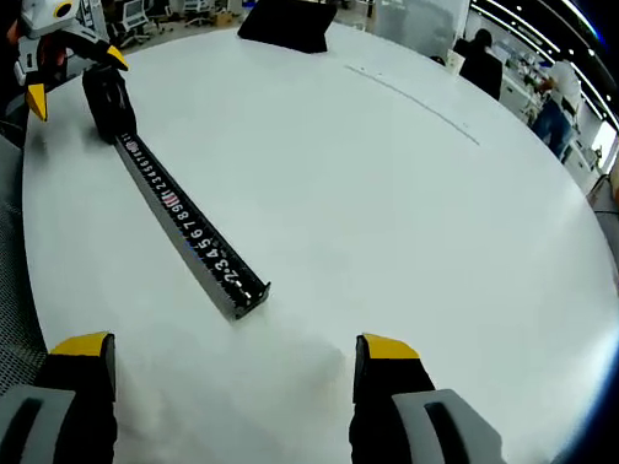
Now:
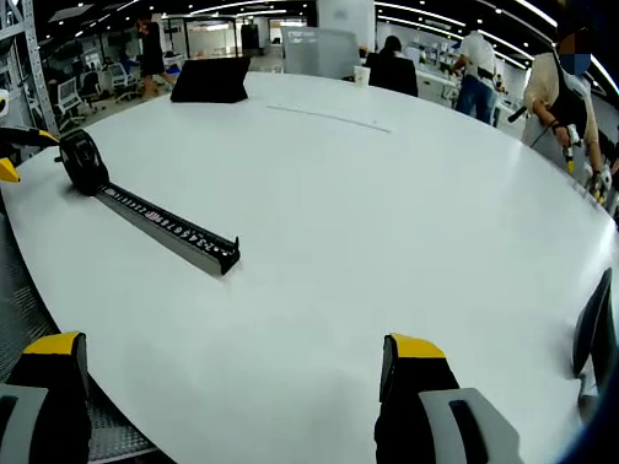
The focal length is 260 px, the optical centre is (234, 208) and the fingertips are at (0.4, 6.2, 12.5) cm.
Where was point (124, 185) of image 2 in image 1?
[150, 140]
